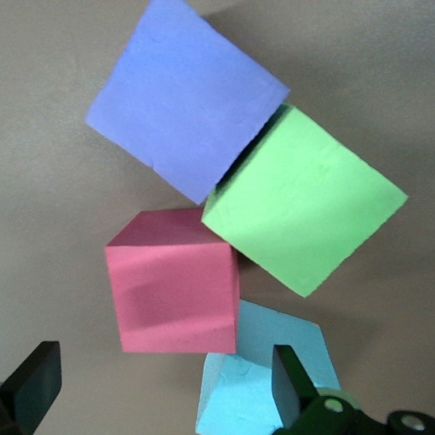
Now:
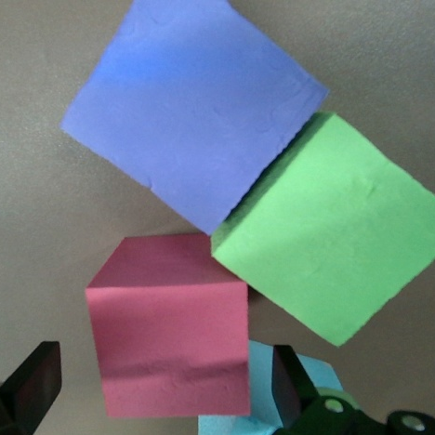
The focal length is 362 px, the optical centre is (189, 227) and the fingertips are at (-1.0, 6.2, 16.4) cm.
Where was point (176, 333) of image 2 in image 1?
[175, 284]
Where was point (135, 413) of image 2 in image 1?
[144, 348]
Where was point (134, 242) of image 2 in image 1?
[147, 214]
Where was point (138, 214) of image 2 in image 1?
[151, 192]
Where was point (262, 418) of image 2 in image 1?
[246, 357]
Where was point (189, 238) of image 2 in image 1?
[190, 212]
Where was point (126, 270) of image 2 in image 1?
[138, 234]
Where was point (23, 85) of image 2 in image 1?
[58, 85]
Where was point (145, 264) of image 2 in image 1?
[153, 230]
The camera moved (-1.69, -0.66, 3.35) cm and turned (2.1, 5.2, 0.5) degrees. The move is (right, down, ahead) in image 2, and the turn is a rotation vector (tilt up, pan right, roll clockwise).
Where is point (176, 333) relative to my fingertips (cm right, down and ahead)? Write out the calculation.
In image 1: (175, 284)
Lens distortion: small
Corrected for the turn = (175, 284) rotated by (-2.1, -5.2, -0.5) degrees = (142, 298)
Disparity in y = 298 - 333 = -35 px
Pixels from centre = 298 - 227 = 71 px
Depth = (focal length × move down - pixels from centre × move ahead) / disparity = (362 × (-0.66) - 71 × 3.35) / (-35) = (-238.92 - 237.85) / (-35) = -476.77 / (-35) = 13.6 cm
Right of the camera = (x - centre x) × depth / focal length = (176 - 189) × 13.6 / 362 = -0.5 cm
Down from the camera = (y - centre y) × depth / focal length = (333 - 227) × 13.6 / 362 = 4.0 cm
Offset = (right, down, depth) - fingertips = (-0.5, 4.0, 13.6) - (-1.0, 6.2, 16.4) = (0.5, -2.2, -2.8) cm
Between the fingers? no
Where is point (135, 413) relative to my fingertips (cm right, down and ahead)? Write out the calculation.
In image 1: (144, 348)
Lens distortion: small
Corrected for the turn = (144, 348) rotated by (-2.1, -5.2, -0.5) degrees = (110, 366)
Disparity in y = 366 - 413 = -47 px
Pixels from centre = 366 - 227 = 139 px
Depth = (focal length × move down - pixels from centre × move ahead) / disparity = (362 × (-0.66) - 139 × 3.35) / (-47) = (-238.92 - 465.65) / (-47) = -704.57 / (-47) = 15.0 cm
Right of the camera = (x - centre x) × depth / focal length = (135 - 189) × 15.0 / 362 = -2.2 cm
Down from the camera = (y - centre y) × depth / focal length = (413 - 227) × 15.0 / 362 = 7.7 cm
Offset = (right, down, depth) - fingertips = (-2.2, 7.7, 15.0) - (-1.0, 6.2, 16.4) = (-1.2, 1.5, -1.4) cm
Between the fingers? maybe
